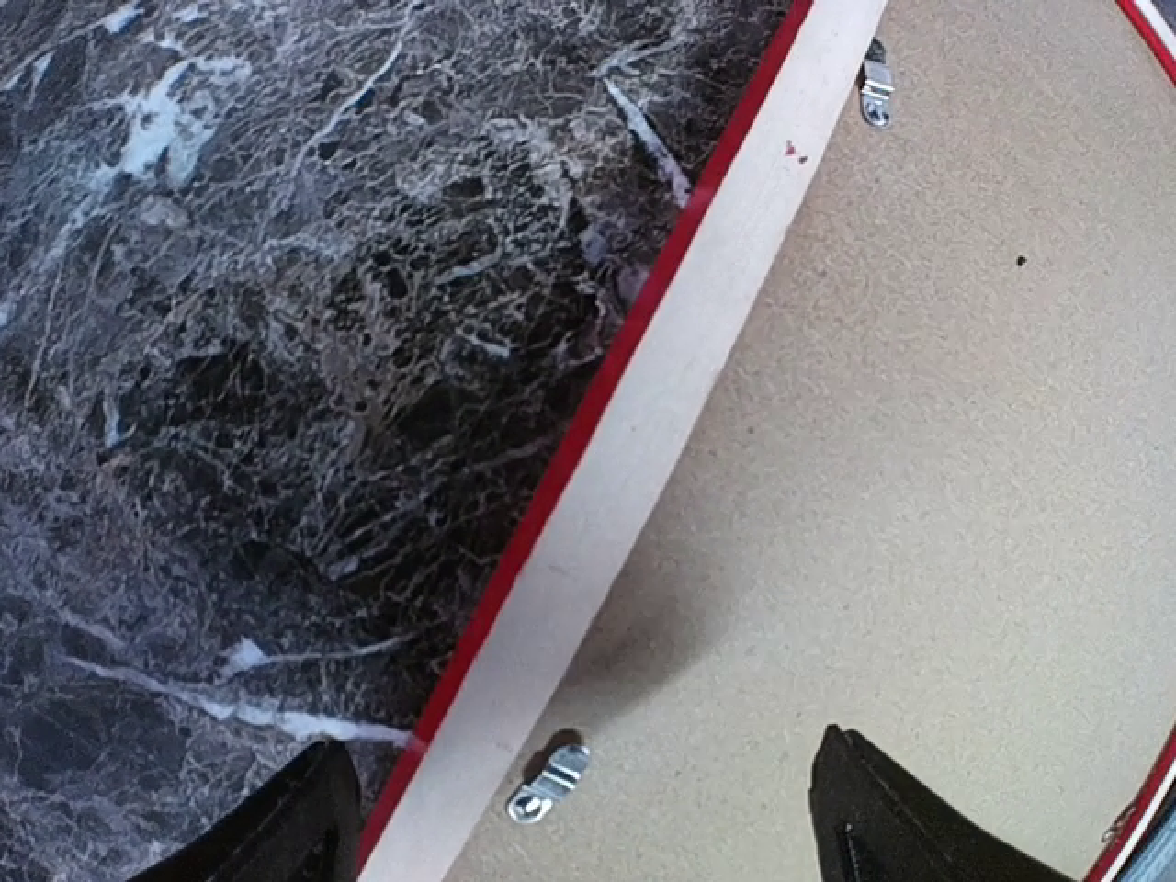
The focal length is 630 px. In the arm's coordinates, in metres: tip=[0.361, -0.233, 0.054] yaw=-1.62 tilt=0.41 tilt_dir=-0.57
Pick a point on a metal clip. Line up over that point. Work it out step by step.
Metal clip: at (533, 800)
Going straight down, the gripper lands at: (553, 696)
Offset right in the image ≈ -0.005 m
Offset up in the image ≈ -0.025 m
Image right, in the arm's axes = (cos(yaw), sin(yaw)) = (cos(-1.62), sin(-1.62)) = (-0.049, -0.999)
Image up, in the arm's axes = (-sin(yaw), cos(yaw)) = (0.999, -0.049)
Move = offset right × image right + offset up × image up = -0.005 × (-0.049, -0.999) + (-0.025) × (0.999, -0.049) = (-0.025, 0.006) m
Target = tip + move = (0.361, -0.233) + (-0.025, 0.006) = (0.336, -0.227) m
Distance to move = √((-0.025)² + 0.006²) = 0.026 m
Lined up before the move (within 0.02 m)? 0.026 ≥ 0.02, so no
